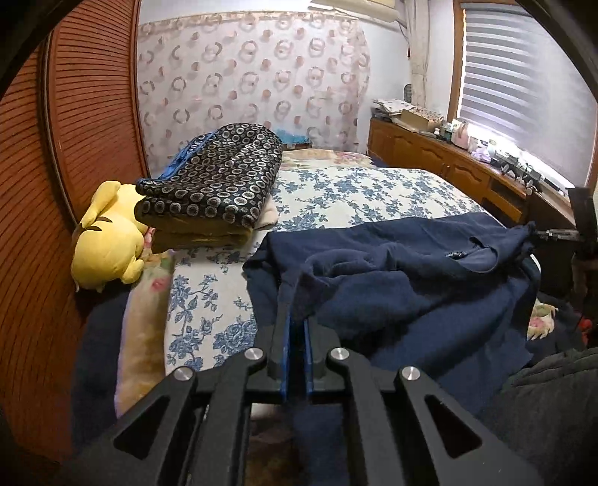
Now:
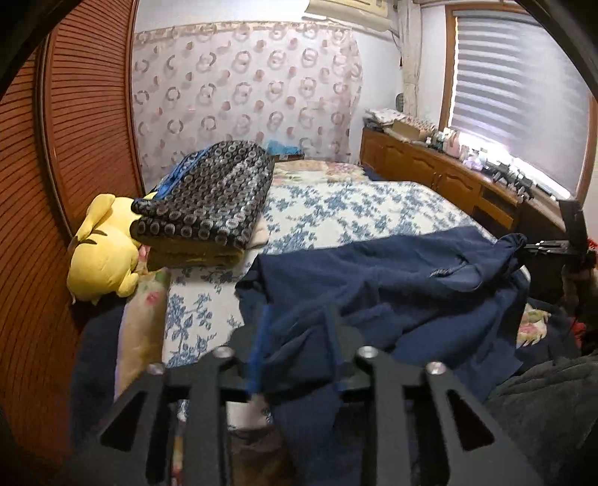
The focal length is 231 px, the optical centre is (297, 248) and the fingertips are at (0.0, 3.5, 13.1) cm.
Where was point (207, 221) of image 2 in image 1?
[214, 198]
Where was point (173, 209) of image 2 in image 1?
[179, 188]
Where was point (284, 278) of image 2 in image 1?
[294, 257]
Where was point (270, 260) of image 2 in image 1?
[279, 238]
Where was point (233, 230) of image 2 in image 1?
[241, 207]
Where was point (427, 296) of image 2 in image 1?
[442, 276]
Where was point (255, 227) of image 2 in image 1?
[264, 207]
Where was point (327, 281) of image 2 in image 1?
[339, 260]
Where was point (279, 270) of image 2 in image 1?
[289, 249]
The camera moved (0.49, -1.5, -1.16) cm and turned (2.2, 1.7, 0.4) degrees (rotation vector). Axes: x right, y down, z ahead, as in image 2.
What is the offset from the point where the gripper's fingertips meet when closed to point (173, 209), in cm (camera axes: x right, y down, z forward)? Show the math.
Match in image 1: (179, 188)
Lens distortion: too large to triangulate
Estimated depth: about 27.4 cm
Right of the camera: about -16.7 cm
Down from the camera: about -5.2 cm
From the fingertips = (right, down, depth) - fingertips = (-16.7, -5.2, 27.4) - (0.0, 3.5, 13.1) = (-16.7, -8.7, 14.3) cm
If I closed now, would that point be between the fingertips? no
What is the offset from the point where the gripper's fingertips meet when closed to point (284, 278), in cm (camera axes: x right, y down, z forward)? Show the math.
Match in image 1: (294, 257)
Lens distortion: small
With the camera's turn undone = (294, 257) rotated by (-2.2, -1.7, -0.4) degrees = (287, 266)
Shift in y = 266 - 278 = -12 px
Pixels from centre = 266 - 248 = 18 px
Depth = (focal length * move down - pixels from centre * move ahead) / shift = (231 * (-1.5) - 18 * (-1.16)) / (-12) = (-346.5 - (-20.88)) / (-12) = -325.62 / (-12) = 27.1 cm
Right of the camera = (x - centre x) * depth / focal length = (284 - 297) * 27.1 / 231 = -1.5 cm
Down from the camera = (y - centre y) * depth / focal length = (278 - 248) * 27.1 / 231 = 3.5 cm
From the fingertips = (right, down, depth) - fingertips = (-1.5, 3.5, 27.1) - (0.0, 3.5, 13.1) = (-1.5, 0.0, 14.0) cm
If I closed now, would that point be between the fingertips? no
